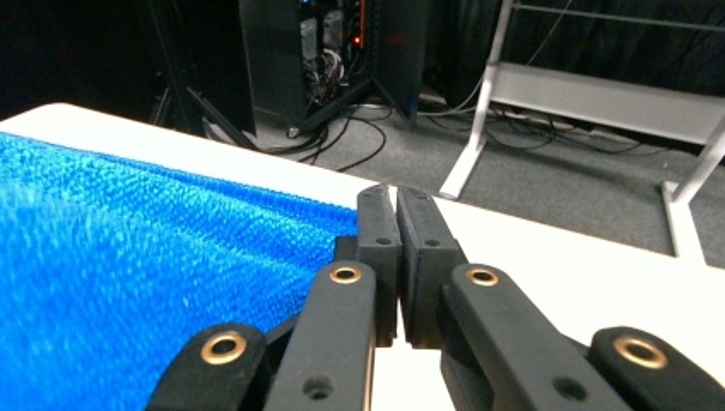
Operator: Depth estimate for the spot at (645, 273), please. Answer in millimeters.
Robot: 273 mm.
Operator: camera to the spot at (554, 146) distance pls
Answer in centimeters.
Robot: 160.5 cm.
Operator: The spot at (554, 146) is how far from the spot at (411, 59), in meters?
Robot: 0.745 m.
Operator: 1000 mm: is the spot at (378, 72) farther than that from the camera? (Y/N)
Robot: Y.
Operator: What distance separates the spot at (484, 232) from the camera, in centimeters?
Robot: 30.6 cm.
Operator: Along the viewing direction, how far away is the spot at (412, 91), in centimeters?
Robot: 141.1 cm.
